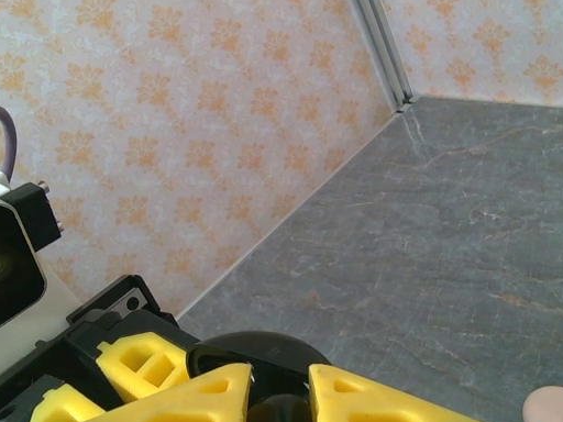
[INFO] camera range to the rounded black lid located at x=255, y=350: 111 mm
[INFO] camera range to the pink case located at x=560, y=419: 323 mm
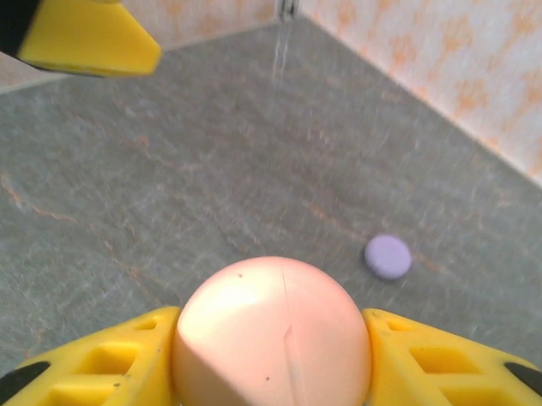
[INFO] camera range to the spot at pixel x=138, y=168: 402 mm
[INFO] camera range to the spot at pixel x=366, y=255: 357 mm
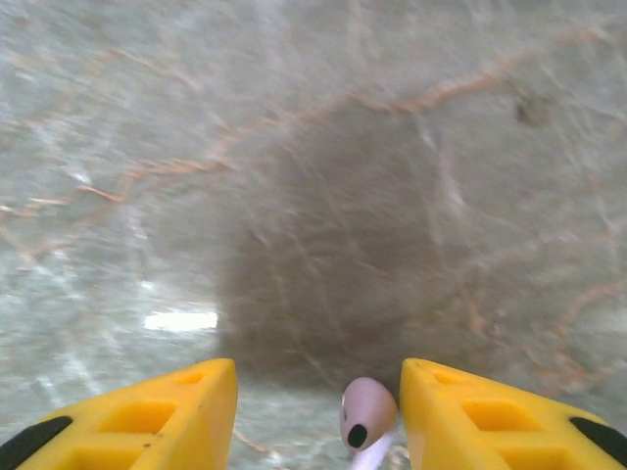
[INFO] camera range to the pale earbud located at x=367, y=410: 91 mm
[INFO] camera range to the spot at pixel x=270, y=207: 90 mm
